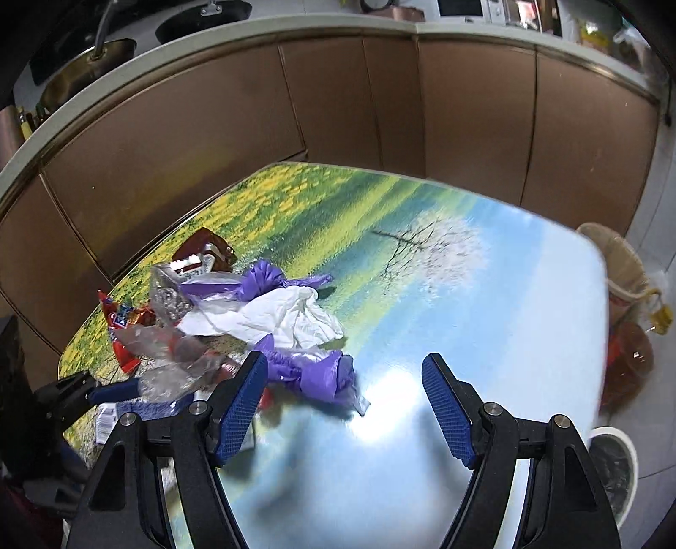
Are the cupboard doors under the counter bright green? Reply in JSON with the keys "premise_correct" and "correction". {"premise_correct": false, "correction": "The cupboard doors are brown."}
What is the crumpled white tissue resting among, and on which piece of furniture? The white tissue is among crumpled wrappers and plastic on the table.
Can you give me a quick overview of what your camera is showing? I'm looking at a kitchen with a table that has a colorful landscape printed on its top. A pile of crumpled wrappers, plastic and white tissue sits on the left side of the table, with my open gripper in front. Behind the table, a counter with brown cupboards curves around, with pans on top at the left.
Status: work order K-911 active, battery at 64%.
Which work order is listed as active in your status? The active work order is K-911.
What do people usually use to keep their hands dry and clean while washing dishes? Rubber gloves
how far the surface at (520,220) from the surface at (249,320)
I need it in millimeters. 296 mm
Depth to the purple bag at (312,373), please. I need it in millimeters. 145 mm
